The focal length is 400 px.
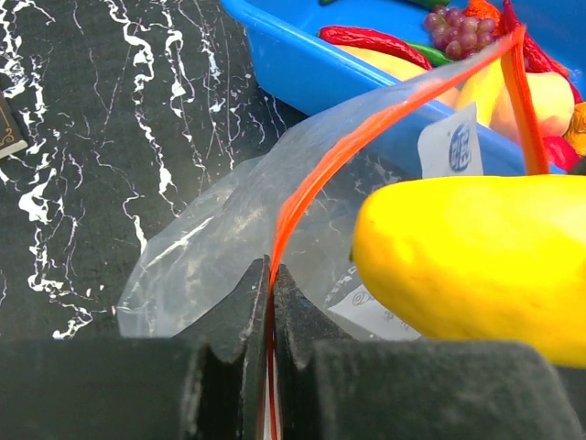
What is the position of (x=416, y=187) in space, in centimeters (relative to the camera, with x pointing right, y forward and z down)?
(4.4, 14.3, -1.2)

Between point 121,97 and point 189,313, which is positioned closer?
point 189,313

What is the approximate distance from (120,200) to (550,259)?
1.185ft

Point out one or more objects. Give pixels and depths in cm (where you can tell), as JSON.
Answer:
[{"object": "red chili", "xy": [372, 38], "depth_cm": 44.4}, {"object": "peach", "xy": [549, 96], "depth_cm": 38.9}, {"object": "clear zip-top bag", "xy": [207, 248]}, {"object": "yellow banana", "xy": [499, 266], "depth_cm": 11.4}]

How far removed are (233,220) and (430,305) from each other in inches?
10.32

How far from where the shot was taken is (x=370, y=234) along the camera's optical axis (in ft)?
0.468

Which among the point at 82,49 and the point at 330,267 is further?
the point at 82,49

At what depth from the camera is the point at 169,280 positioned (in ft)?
1.133

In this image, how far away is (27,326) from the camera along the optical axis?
0.329m

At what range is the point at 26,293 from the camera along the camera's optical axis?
33.8cm

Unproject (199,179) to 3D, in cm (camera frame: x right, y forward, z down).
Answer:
(-9.5, 39.6, -4.1)

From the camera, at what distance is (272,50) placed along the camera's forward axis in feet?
1.155

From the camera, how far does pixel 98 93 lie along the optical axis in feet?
1.369

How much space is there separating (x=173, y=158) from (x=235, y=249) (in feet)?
0.401

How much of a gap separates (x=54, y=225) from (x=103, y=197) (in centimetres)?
5.1

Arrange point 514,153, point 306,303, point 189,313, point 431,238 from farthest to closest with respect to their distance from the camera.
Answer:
1. point 189,313
2. point 514,153
3. point 431,238
4. point 306,303

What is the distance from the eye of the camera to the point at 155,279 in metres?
0.347

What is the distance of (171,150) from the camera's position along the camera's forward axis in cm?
40.4
